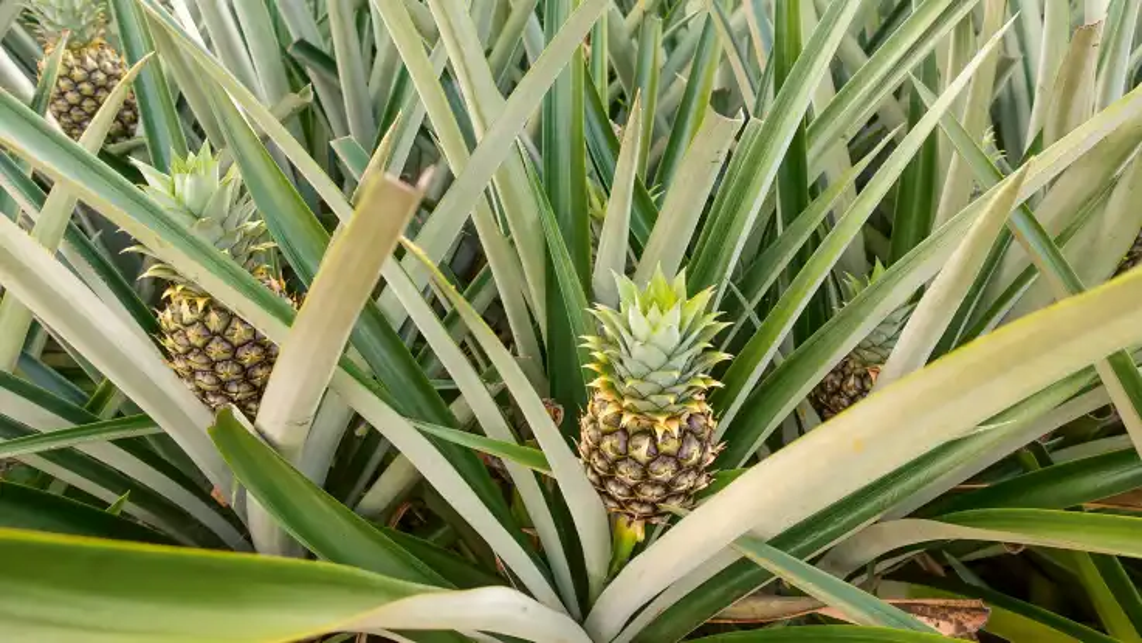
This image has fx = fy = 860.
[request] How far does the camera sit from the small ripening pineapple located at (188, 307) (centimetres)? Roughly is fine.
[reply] 70 centimetres.
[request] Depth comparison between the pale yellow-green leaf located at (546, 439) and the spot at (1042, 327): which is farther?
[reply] The pale yellow-green leaf located at (546, 439).
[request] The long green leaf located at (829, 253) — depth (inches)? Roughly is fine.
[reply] 27 inches.
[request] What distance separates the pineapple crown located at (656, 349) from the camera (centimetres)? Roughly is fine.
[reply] 62 centimetres.
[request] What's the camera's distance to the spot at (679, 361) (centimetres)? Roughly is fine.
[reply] 63 centimetres.
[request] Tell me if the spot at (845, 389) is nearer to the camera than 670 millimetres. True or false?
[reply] False.
